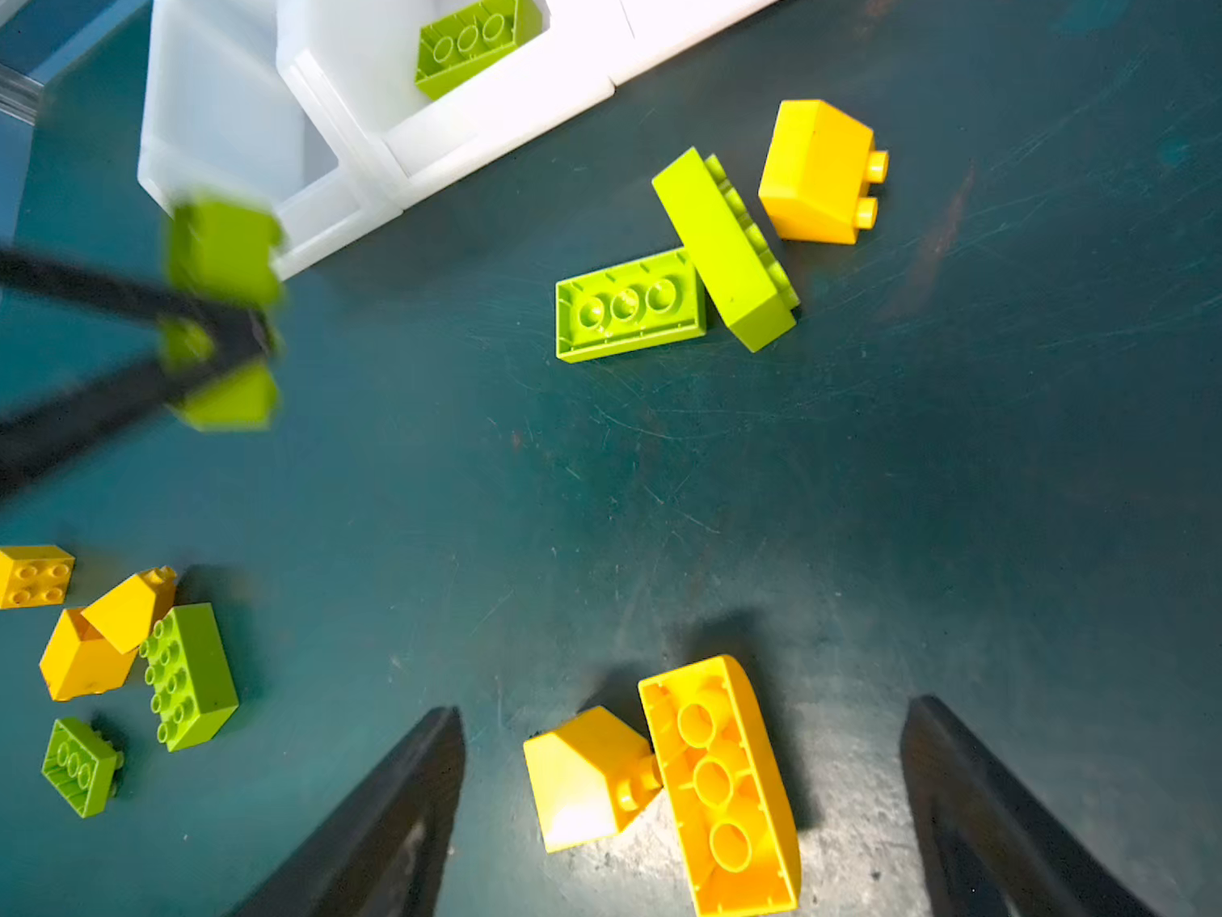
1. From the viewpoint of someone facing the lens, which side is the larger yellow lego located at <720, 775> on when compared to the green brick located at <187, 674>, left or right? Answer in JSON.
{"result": "left"}
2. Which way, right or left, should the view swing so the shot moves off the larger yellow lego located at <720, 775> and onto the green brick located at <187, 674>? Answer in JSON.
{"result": "left"}
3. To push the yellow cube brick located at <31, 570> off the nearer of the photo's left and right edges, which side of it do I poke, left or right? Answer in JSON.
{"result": "right"}
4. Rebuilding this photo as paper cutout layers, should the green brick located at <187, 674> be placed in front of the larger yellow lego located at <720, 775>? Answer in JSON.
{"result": "no"}
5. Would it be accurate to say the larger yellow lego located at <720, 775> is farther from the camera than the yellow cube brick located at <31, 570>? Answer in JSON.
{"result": "no"}
